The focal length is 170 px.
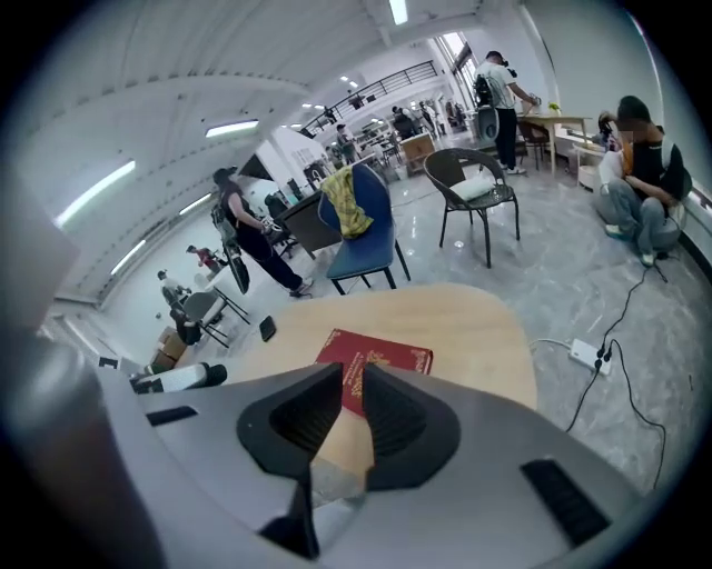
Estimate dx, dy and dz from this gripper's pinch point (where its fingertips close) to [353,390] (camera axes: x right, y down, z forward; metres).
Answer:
(0.002, 0.174, 0.212)

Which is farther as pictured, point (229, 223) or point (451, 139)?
point (451, 139)

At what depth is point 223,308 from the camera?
5.612 feet

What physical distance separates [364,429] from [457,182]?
53.06 inches

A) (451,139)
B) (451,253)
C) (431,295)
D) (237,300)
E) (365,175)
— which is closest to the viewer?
(431,295)

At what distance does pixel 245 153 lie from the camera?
340.0 cm

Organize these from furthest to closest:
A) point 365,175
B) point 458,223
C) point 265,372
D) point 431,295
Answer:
point 458,223 → point 365,175 → point 265,372 → point 431,295

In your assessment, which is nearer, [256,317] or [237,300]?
[256,317]

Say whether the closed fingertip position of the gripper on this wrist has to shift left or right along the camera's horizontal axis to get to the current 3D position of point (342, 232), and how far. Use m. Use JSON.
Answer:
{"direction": "left", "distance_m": 0.076}

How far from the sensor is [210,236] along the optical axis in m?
3.92

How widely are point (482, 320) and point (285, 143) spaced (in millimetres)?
5445

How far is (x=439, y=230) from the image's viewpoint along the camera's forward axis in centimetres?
137.0

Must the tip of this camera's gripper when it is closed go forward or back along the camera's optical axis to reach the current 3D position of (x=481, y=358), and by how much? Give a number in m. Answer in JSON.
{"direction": "forward", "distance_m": 0.171}

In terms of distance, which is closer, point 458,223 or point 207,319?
point 458,223

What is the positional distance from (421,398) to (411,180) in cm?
356.0

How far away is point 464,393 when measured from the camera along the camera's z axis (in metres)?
0.06

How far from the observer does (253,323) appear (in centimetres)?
185.6

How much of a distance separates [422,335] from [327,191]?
92.8cm

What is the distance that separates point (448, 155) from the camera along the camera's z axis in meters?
0.87

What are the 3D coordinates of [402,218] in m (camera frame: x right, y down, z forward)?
(0.548, -0.765, 1.862)

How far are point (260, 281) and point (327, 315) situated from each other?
2.67m

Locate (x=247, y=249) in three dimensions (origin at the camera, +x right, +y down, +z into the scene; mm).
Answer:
(-997, -313, 1379)

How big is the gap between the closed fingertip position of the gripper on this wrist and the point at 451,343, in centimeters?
32.5

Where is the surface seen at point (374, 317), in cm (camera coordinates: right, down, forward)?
(5.6, 10.3, 49.7)

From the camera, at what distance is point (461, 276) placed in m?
0.96

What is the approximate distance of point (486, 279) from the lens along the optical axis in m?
0.84

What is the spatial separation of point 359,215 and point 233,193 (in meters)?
1.17
